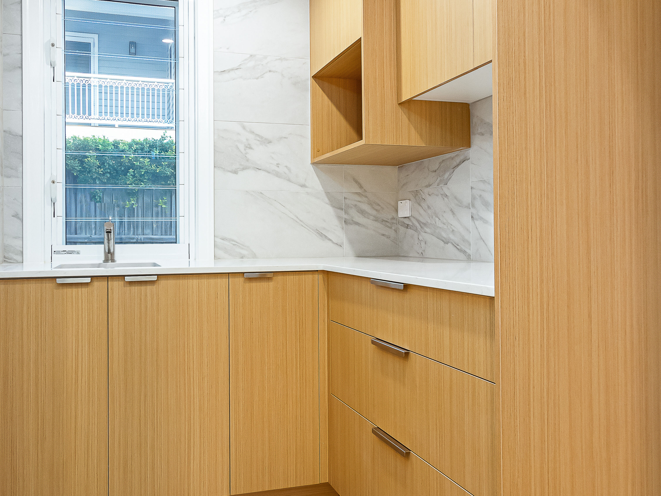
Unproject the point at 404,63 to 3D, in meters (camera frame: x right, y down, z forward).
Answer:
(0.28, -0.70, 2.02)

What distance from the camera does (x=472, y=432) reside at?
1238 millimetres

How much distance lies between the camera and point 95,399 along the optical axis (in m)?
1.84

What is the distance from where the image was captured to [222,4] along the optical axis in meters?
2.50

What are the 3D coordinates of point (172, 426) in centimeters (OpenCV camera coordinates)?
(-58, 66, 192)

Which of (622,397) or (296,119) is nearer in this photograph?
(622,397)

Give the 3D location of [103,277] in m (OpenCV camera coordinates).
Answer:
(-0.81, 0.11, 1.85)

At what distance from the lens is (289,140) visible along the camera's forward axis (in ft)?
8.54

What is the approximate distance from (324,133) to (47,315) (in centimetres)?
149

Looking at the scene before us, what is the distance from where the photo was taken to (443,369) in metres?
1.34

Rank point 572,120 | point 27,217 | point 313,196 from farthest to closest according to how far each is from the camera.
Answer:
1. point 313,196
2. point 27,217
3. point 572,120

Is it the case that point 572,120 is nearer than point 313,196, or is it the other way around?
point 572,120

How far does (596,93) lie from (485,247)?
0.98 m

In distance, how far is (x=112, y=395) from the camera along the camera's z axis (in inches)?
73.0

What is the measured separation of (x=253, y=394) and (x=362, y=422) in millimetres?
454

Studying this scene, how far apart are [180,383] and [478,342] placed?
1175 millimetres

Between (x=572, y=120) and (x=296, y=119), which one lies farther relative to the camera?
(x=296, y=119)

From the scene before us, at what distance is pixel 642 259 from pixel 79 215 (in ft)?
7.17

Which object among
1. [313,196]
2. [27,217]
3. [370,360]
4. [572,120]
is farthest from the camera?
[313,196]

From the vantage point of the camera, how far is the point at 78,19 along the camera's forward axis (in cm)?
239

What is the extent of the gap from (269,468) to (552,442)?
3.96 ft

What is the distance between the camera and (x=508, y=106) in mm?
1128

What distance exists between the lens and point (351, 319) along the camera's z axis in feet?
6.19
